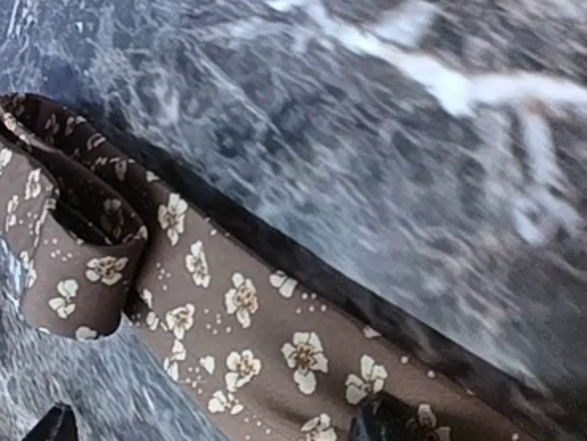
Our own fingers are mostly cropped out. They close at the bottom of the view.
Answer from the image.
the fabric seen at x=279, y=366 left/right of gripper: right
